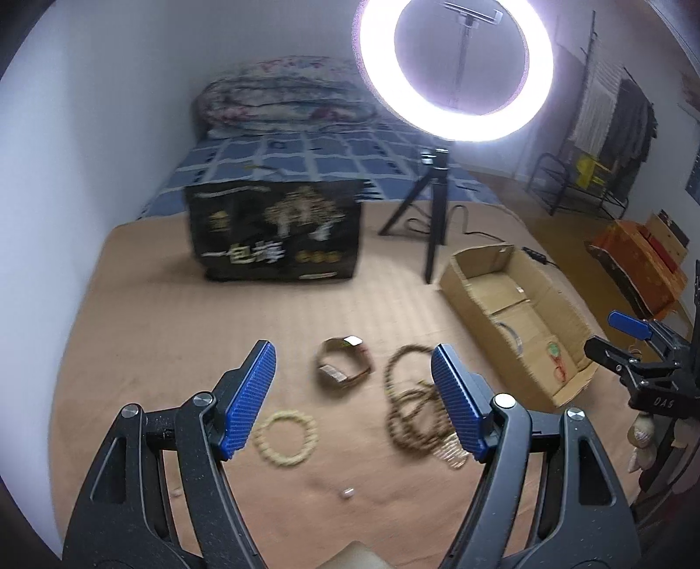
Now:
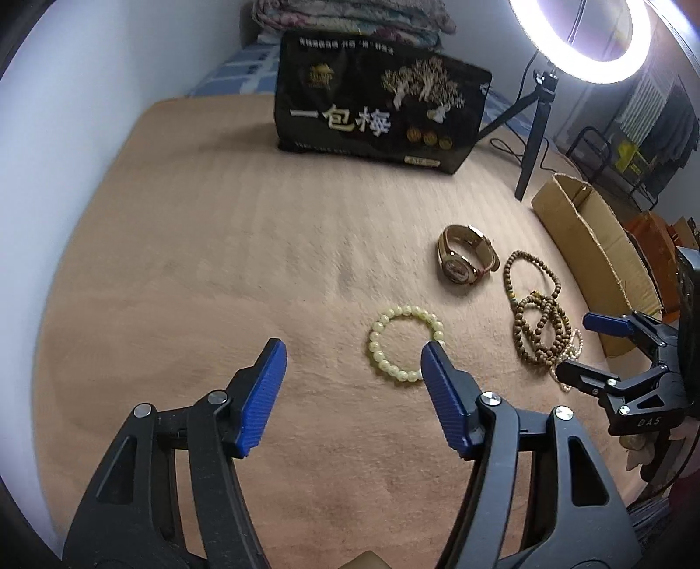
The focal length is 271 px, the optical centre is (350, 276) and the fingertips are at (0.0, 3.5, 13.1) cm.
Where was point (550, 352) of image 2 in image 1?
[427, 437]
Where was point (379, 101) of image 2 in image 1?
[270, 232]
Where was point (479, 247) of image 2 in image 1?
[356, 353]
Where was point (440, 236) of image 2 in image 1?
[320, 349]
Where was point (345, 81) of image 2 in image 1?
[239, 221]
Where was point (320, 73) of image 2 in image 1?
[217, 219]
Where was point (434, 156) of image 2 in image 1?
[328, 268]
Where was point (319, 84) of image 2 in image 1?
[217, 229]
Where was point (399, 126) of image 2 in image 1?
[290, 251]
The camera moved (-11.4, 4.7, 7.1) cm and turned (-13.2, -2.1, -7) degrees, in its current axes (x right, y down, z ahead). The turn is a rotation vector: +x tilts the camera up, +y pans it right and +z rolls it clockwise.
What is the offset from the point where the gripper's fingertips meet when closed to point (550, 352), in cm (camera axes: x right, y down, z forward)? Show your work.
Same point in image 1: (427, 437)
Lens distortion: too large to triangulate
Depth by eye ≈ 19.6 cm
Right of the camera ≈ 18.8 cm
Down from the camera ≈ 7.1 cm
From the fingertips = (right, down, depth) - fingertips = (18.8, 7.1, 19.6) - (0.0, 3.5, 13.1) = (18.8, 3.6, 6.5) cm
Between the fingers? no
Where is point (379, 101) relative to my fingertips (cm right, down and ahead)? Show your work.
Same point in image 1: (270, 232)
Lens distortion: too large to triangulate
Depth by eye ≈ 24.9 cm
Right of the camera ≈ 3.1 cm
Down from the camera ≈ -19.1 cm
From the fingertips = (right, down, depth) - fingertips = (3.1, -19.1, 24.9) - (0.0, 3.5, 13.1) = (3.1, -22.6, 11.8) cm
Between the fingers? no
